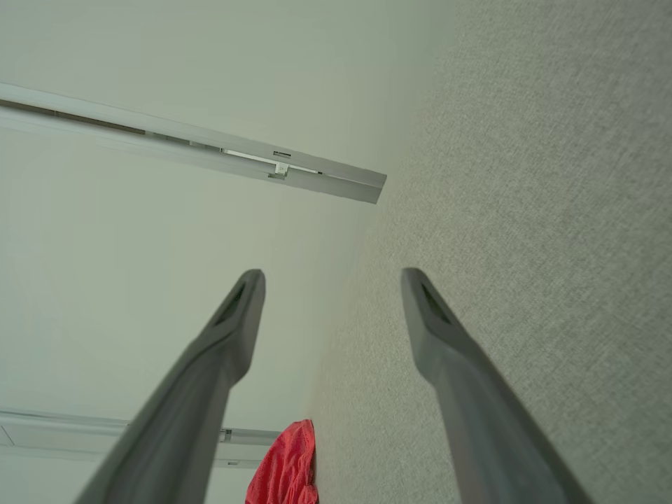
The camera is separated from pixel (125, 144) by 68.0 cm.
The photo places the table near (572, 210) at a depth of 16.8 cm.
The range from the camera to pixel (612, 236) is 14.9 cm.
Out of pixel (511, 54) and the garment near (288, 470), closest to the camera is pixel (511, 54).
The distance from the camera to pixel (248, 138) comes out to 69.1 cm.
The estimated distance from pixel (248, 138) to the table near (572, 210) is 63.2 cm.
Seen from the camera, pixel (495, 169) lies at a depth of 22.5 cm.
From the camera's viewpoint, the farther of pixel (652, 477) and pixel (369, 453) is pixel (369, 453).
